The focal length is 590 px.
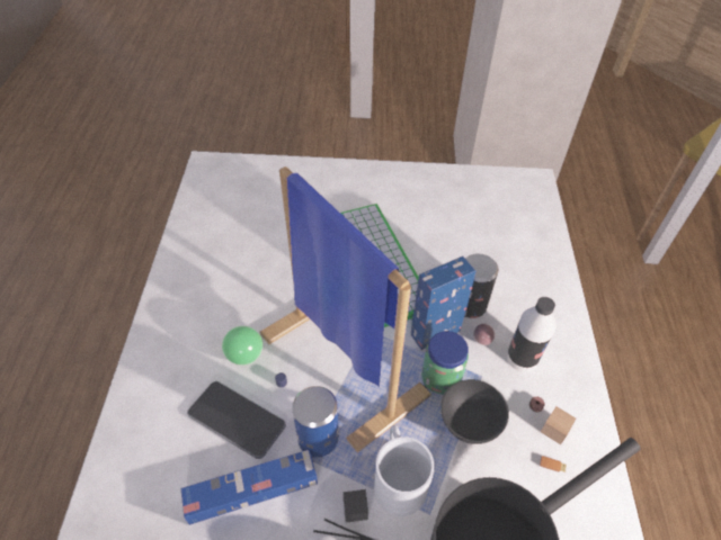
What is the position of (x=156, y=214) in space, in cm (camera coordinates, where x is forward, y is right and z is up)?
(231.4, -78.3, 21.4)

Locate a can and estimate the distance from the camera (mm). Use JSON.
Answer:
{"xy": [316, 420], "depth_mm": 849}

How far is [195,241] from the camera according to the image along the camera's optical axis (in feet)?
4.02

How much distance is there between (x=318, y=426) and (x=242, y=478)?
0.475 feet

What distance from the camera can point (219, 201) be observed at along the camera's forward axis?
1299 millimetres

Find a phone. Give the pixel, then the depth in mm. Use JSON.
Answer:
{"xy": [237, 420], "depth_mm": 971}

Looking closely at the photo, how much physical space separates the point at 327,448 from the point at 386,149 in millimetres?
1863

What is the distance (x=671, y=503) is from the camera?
1624 millimetres

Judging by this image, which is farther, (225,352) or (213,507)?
(225,352)

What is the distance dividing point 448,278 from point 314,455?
1.148ft

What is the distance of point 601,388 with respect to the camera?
1.02 m

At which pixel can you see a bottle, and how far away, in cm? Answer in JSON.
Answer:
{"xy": [532, 335], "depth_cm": 95.1}

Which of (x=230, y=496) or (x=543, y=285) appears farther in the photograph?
(x=543, y=285)

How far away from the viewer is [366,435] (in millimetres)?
950

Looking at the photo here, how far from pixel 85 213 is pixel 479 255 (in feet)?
5.89

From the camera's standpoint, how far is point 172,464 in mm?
934

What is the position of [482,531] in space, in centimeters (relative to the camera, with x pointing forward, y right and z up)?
(86.4, 18.2, -38.9)

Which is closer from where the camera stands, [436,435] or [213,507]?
[213,507]

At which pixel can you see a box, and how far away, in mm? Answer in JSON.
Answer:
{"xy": [248, 487], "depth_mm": 873}

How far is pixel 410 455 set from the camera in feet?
2.93

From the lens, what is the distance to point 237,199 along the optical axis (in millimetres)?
1304
